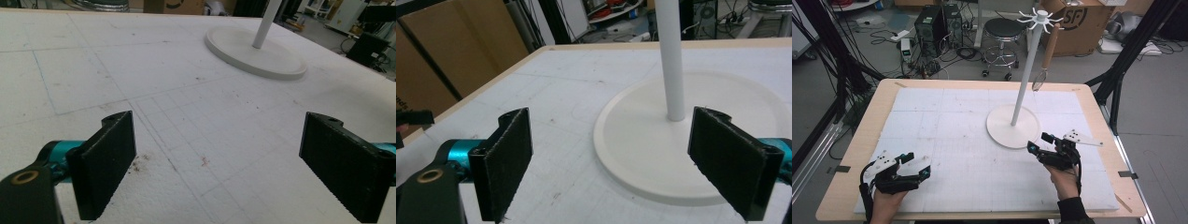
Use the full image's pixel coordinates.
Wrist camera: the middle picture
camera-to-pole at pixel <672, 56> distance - 21.2 centimeters
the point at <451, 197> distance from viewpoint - 5.1 centimeters
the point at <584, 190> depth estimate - 23.9 centimeters
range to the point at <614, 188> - 23.0 centimeters
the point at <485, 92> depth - 55.8 centimeters
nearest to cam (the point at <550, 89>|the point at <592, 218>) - The point at <592, 218>
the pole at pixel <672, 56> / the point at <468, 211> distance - 29.1 centimeters
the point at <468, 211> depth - 26.2 centimeters
